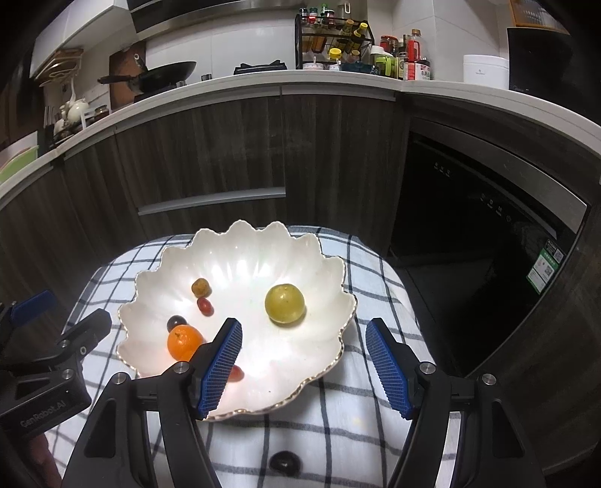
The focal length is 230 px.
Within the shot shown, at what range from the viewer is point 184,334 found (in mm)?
224

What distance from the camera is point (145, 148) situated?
580mm

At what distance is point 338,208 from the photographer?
82.0cm

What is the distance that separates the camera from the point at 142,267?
0.369 m

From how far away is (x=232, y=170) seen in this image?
0.691m

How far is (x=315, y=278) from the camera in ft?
0.976

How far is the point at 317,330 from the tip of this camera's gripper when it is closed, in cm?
13.5

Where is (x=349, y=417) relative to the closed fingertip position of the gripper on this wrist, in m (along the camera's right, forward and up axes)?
(0.045, 0.058, -0.121)

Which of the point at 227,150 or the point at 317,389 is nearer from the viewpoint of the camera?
the point at 317,389

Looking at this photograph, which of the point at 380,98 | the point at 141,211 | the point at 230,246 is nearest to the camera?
the point at 230,246

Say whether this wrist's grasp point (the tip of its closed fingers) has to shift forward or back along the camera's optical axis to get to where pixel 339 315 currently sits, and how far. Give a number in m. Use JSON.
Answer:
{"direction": "forward", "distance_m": 0.107}

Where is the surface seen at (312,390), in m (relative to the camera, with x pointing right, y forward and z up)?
(0.009, 0.217, -0.139)

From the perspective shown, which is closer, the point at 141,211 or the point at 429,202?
the point at 429,202

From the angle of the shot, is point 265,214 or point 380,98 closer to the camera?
point 380,98

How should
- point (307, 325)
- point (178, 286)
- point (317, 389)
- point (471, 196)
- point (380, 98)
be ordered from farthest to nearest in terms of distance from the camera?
point (380, 98), point (471, 196), point (178, 286), point (307, 325), point (317, 389)

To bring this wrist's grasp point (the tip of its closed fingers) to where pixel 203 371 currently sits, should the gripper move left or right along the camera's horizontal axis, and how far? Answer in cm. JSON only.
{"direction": "left", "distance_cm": 3.9}

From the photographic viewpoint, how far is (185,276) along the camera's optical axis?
31.8 centimetres

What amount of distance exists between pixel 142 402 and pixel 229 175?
0.743 m

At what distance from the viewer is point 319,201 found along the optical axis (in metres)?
0.798

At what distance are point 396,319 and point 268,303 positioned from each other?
0.540ft

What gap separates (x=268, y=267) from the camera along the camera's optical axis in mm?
341

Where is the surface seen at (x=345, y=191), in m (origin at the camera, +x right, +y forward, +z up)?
(0.145, 0.777, 0.236)

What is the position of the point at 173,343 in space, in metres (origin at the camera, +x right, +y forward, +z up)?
(-0.145, 0.217, -0.095)

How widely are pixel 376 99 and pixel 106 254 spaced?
50.84 inches

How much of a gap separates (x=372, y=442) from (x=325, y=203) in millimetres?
740

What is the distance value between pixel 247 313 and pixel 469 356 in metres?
0.527

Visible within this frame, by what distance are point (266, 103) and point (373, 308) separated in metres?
0.620
